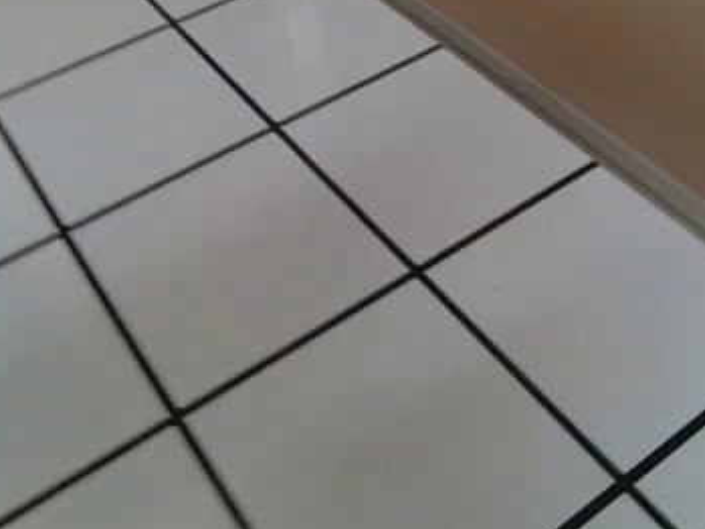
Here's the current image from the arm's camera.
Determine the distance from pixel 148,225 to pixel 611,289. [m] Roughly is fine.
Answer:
0.18 meters
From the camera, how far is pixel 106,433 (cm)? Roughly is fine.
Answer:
26 centimeters
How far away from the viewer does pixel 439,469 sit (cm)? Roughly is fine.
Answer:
25 centimeters
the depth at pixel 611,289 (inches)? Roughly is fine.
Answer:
11 inches
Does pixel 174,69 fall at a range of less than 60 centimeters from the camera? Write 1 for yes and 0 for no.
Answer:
1
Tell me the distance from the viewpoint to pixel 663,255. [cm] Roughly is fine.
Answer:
29 centimeters
